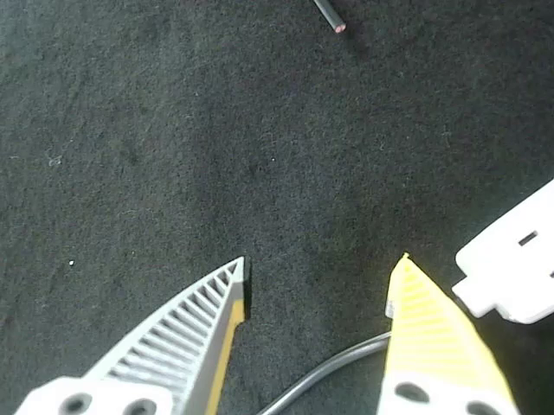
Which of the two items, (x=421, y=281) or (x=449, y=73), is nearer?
(x=421, y=281)

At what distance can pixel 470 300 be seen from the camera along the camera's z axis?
0.120 m

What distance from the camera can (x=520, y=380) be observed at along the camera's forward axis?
0.123 m

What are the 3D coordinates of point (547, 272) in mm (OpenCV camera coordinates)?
(75, 18, 108)

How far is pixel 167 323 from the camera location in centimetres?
9.5

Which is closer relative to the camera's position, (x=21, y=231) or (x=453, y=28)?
(x=453, y=28)

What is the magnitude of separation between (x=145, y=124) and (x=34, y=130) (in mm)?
71

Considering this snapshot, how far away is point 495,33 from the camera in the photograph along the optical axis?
14.4cm

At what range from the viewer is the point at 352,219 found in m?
0.148

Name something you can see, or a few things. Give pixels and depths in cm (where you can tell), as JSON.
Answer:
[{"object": "white block", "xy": [511, 268], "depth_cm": 11.4}, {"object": "black cable", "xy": [319, 372]}]

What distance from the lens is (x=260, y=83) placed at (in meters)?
0.170

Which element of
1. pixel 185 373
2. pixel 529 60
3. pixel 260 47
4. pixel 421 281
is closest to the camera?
pixel 185 373

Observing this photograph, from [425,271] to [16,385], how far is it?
0.633 feet

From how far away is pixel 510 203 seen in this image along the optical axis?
5.24 inches

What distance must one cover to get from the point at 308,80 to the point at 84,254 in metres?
0.130

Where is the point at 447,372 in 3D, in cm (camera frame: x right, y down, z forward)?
(3.5, 3.4, 8.1)

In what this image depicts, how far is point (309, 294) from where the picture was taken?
0.487 ft

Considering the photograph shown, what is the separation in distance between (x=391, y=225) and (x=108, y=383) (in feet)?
0.343
